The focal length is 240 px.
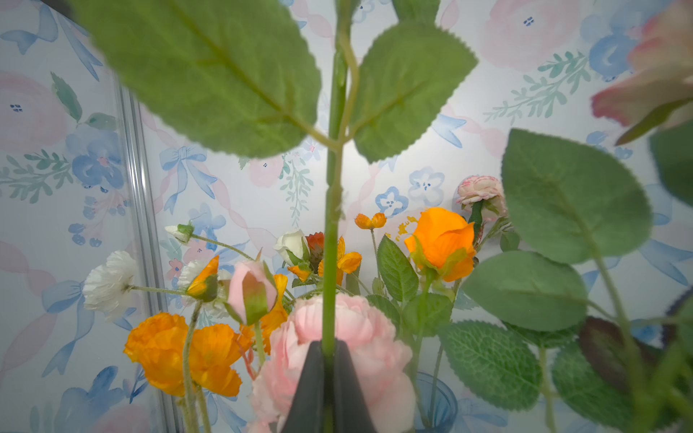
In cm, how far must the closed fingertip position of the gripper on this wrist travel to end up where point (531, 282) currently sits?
8.8

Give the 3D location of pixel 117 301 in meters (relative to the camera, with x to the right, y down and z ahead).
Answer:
(-0.219, 0.084, 0.253)

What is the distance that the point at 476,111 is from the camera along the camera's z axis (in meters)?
0.45

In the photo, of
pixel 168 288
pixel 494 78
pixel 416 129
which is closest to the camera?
pixel 416 129

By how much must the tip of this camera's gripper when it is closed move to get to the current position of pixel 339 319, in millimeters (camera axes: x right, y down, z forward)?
(6, -11, 5)

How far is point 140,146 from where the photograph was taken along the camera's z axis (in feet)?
2.07

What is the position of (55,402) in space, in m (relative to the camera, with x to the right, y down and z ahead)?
(-0.495, 0.318, 0.439)

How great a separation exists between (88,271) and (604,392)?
0.74 meters

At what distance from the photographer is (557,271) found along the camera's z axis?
0.09 metres

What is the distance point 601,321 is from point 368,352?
0.311 ft

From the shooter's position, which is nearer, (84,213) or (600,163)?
(600,163)

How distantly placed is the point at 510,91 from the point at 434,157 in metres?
0.16

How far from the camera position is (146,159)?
639 mm

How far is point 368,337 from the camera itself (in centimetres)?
9.8

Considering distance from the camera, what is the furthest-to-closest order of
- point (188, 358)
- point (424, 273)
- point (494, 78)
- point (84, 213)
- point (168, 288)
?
point (168, 288) > point (84, 213) > point (494, 78) > point (424, 273) > point (188, 358)

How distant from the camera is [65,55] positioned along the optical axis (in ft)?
1.71

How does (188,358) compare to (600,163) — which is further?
(188,358)

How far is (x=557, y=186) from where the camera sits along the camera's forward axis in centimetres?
8.8

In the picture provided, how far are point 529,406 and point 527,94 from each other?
0.51m

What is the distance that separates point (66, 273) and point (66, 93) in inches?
13.98

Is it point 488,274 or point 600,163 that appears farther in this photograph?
point 488,274

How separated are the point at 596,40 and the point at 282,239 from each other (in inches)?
23.44

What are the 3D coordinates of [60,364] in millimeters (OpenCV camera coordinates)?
(-499, 260, 452)

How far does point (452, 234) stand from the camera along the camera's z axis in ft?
0.72

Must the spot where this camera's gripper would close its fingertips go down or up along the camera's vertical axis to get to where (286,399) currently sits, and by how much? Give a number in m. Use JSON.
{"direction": "down", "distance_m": 0.020}

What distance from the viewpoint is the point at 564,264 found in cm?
9.3

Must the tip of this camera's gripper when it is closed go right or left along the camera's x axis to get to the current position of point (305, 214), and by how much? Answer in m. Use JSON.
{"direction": "left", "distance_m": 0.049}
